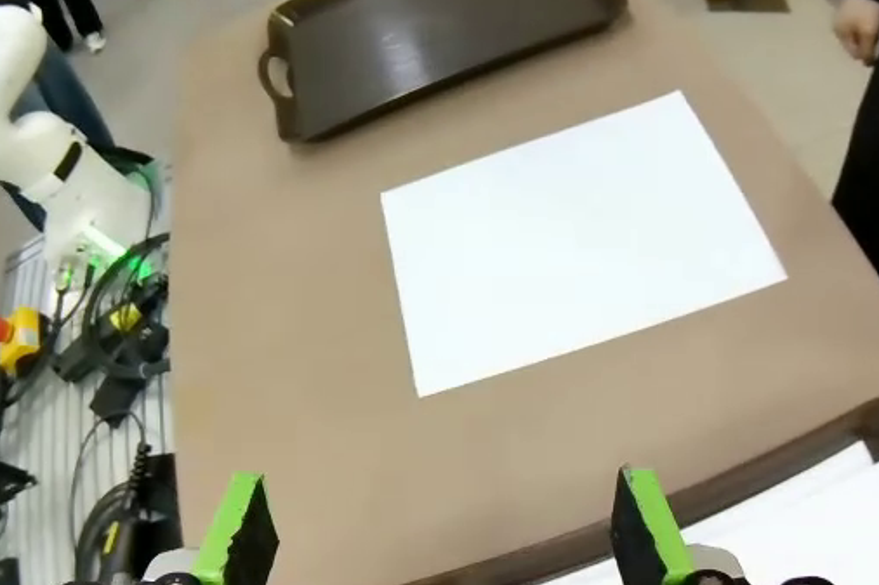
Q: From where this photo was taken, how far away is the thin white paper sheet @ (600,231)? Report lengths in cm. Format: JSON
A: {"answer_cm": 49.5}
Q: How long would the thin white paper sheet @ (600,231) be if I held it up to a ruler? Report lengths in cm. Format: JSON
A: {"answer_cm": 29.7}
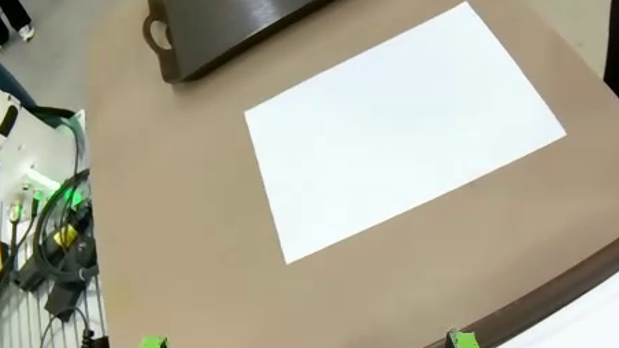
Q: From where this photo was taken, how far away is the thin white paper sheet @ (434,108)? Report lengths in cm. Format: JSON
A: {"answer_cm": 49.1}
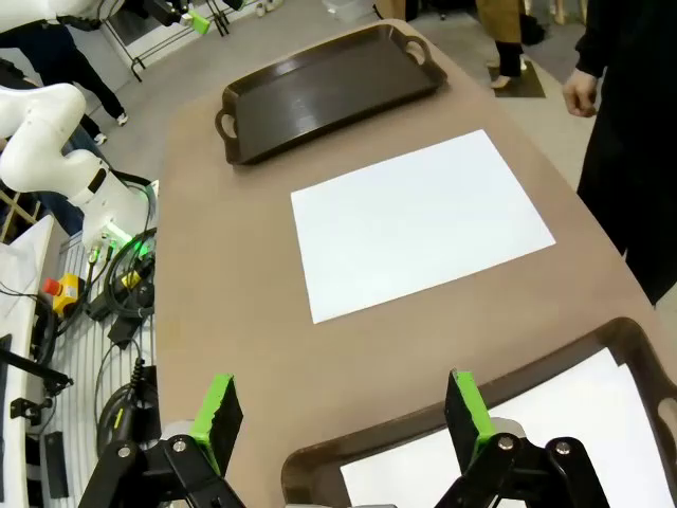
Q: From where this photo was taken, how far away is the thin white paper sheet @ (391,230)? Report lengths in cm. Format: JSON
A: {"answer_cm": 47.2}
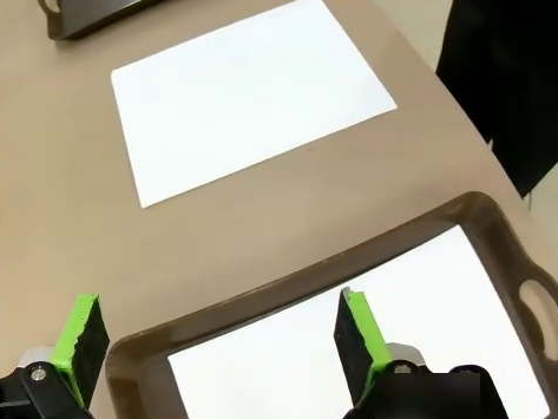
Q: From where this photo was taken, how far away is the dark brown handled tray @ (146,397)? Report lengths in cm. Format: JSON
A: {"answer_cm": 35.4}
